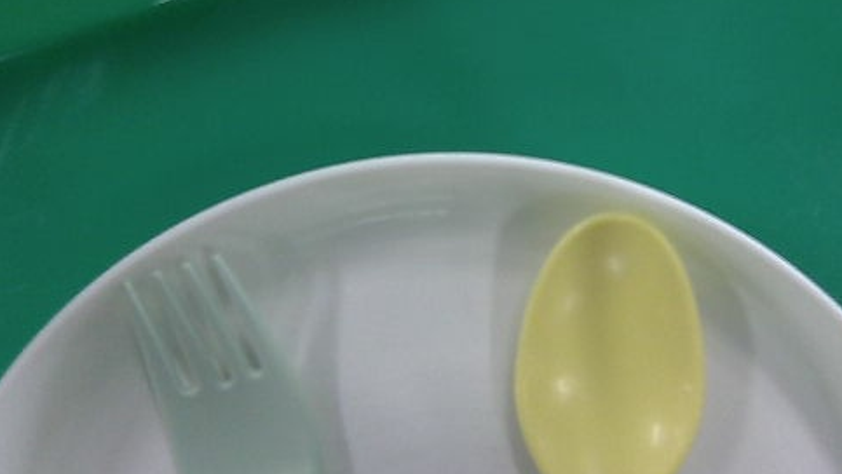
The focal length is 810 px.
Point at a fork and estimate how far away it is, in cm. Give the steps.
Position in the image: (237, 453)
Opposite edges: (169, 441), (300, 398)
Apparent span = sqrt((300 - 169)^2 + (441 - 398)^2) = 138 px
Physical span: about 2.5 cm
Distance = focal length * physical span / apparent span = 810 * 2.5 / 138 = 14.7 cm
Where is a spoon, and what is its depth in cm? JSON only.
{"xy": [611, 375], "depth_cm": 14.3}
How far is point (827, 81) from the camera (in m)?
0.158
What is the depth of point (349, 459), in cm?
15.3
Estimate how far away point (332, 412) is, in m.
0.153
